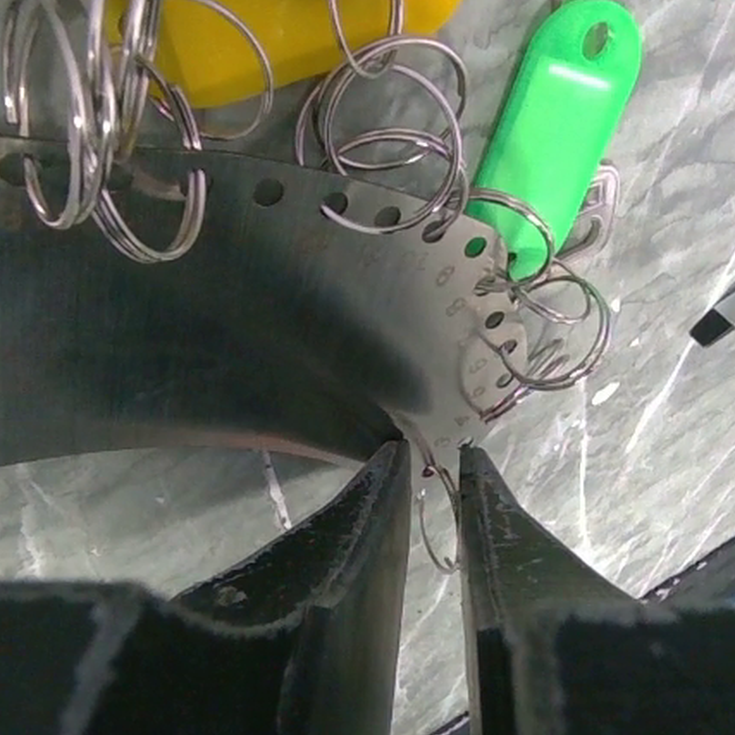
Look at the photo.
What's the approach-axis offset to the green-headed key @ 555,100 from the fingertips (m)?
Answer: Around 0.028 meters forward.
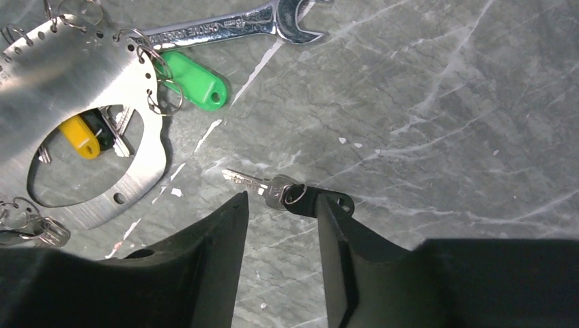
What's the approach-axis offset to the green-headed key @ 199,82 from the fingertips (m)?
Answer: Around 0.074 meters forward.
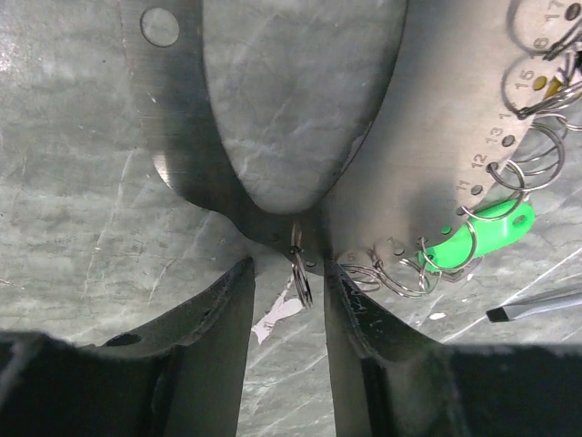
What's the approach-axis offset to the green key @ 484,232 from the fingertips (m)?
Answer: Around 0.015 meters forward.
